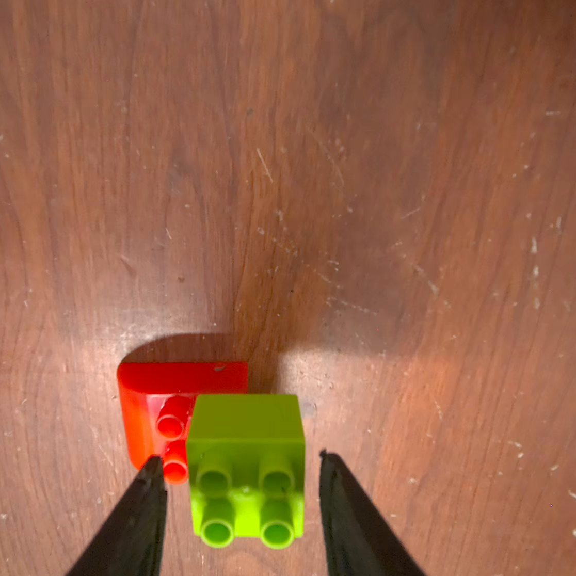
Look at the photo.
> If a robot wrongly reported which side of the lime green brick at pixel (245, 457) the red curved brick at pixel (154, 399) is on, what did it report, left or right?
Right.
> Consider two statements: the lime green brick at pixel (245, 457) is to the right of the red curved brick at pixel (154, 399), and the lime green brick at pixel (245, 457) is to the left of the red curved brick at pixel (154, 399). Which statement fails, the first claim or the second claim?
The second claim.
